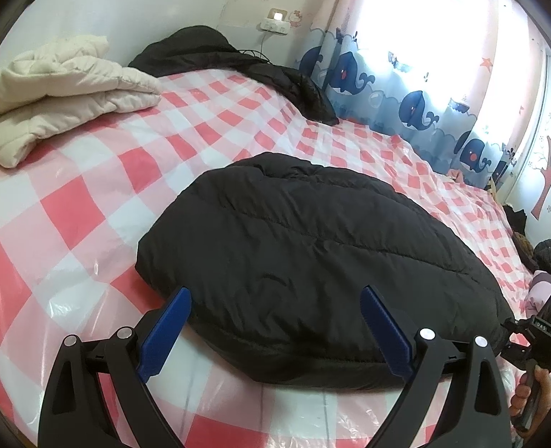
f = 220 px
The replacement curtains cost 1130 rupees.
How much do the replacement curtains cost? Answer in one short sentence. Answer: The replacement curtains cost 1130 rupees.
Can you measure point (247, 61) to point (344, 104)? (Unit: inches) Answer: 21.0in.
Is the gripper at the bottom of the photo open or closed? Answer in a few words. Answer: It is open.
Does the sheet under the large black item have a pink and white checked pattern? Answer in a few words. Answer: Yes, it does.
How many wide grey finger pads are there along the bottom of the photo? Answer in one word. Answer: Two
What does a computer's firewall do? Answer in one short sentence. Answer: A firewall controls which network traffic is allowed in or out of a computer.
